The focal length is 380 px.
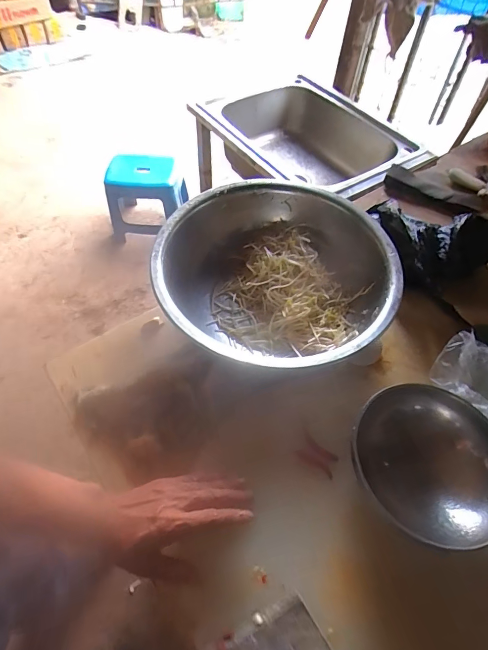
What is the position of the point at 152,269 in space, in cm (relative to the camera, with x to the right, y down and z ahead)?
(-13.0, -7.9, 54.6)

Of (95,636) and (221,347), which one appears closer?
(221,347)

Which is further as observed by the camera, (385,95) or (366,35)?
(385,95)

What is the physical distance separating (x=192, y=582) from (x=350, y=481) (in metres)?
0.20

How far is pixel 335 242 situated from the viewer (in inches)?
27.17

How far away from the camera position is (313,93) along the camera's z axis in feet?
4.65

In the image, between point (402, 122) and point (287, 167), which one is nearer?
point (402, 122)

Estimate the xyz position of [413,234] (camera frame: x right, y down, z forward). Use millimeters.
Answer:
(262, -140, 597)

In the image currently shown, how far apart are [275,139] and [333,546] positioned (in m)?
1.46

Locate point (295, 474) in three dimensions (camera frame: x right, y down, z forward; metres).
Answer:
(0.061, 0.178, 0.459)

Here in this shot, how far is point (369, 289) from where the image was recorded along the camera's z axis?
2.012ft

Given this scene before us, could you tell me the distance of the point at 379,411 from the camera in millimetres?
443

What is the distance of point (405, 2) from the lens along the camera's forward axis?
1.01 meters

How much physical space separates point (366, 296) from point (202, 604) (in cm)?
46.4

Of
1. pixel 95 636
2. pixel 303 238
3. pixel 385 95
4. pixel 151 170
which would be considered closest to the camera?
pixel 303 238

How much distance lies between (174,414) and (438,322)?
1.512ft

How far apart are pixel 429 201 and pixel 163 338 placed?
2.073ft

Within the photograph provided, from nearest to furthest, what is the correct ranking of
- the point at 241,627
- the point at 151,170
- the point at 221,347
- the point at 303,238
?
the point at 241,627 → the point at 221,347 → the point at 303,238 → the point at 151,170

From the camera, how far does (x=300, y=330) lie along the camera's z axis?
1.964 ft

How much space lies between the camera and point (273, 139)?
1505 mm

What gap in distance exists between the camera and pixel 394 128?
49.41 inches

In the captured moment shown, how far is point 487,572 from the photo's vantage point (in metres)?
0.40

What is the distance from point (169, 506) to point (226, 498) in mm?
62
